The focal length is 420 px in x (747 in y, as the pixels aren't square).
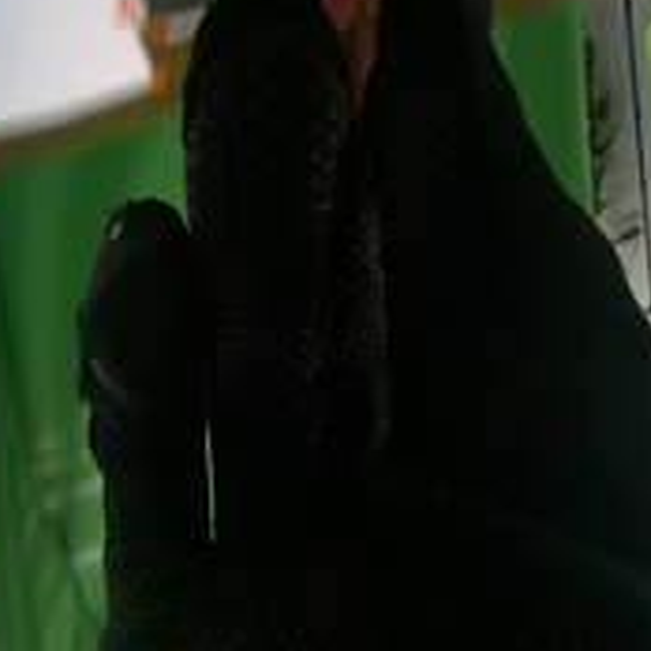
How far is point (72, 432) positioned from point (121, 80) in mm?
1101

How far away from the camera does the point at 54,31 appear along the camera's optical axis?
225 millimetres

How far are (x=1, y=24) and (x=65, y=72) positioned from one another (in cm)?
5.7

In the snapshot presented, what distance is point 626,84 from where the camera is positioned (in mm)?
2490

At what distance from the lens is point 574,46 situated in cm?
131.7

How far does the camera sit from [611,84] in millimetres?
2563

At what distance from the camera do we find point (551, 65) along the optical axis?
1.32 m

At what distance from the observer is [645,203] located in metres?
2.54

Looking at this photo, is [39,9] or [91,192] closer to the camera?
[39,9]

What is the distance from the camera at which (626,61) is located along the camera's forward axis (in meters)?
2.46

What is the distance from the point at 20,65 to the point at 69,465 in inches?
45.01

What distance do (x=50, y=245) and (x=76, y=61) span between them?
3.509 ft

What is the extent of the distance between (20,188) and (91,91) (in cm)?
107.6

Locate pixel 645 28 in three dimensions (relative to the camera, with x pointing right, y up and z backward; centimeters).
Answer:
(179.9, 94.5, -239.2)

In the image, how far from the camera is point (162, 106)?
0.35 meters

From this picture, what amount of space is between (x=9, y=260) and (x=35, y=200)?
127 millimetres

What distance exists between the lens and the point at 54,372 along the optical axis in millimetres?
1168

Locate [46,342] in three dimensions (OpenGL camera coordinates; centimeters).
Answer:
(-78.7, -2.6, -115.9)

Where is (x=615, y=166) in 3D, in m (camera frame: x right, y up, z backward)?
(1.794, 0.557, -2.647)
